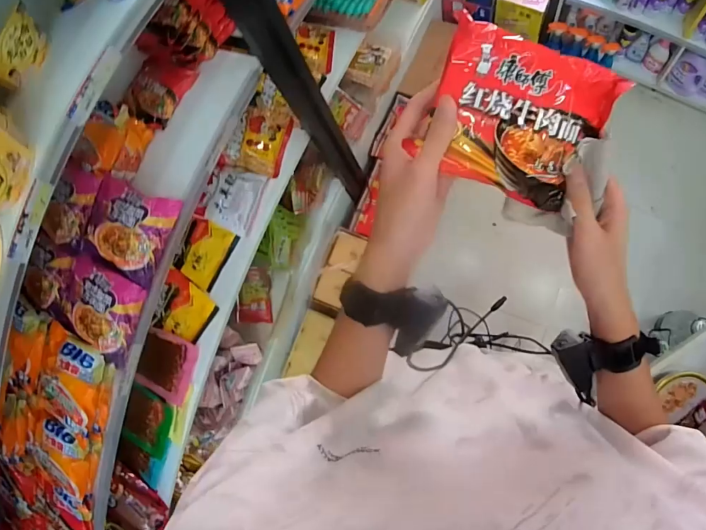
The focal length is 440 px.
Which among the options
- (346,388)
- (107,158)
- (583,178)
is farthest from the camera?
(107,158)

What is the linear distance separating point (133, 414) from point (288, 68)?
87.6 centimetres

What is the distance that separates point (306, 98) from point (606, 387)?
2.497 feet

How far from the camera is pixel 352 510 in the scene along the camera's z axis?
9.31 inches

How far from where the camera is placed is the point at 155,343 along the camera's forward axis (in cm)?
95.9

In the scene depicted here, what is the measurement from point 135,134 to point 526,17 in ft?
4.928

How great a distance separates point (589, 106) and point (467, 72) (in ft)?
0.365

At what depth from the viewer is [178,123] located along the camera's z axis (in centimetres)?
74.6

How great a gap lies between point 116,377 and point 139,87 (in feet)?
1.786

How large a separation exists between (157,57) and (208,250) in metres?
0.450

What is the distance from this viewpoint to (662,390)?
879 millimetres

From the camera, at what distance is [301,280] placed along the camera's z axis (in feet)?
4.042

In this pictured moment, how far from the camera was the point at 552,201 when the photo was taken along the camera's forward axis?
353 mm

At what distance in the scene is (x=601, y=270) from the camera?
343mm

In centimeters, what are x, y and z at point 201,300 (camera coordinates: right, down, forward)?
(-36.6, 8.9, 99.7)

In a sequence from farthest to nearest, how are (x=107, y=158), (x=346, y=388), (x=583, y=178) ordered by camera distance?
1. (x=107, y=158)
2. (x=346, y=388)
3. (x=583, y=178)

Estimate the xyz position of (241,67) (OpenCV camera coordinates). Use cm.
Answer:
(-22.5, -36.1, 74.6)

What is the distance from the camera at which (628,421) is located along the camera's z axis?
1.193 ft

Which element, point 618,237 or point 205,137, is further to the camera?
point 205,137

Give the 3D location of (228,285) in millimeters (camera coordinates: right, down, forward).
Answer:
(-293, 50, 992)

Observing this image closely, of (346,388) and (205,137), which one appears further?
(205,137)

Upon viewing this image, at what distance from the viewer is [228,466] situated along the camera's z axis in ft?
0.896

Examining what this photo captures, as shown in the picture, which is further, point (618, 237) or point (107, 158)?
point (107, 158)
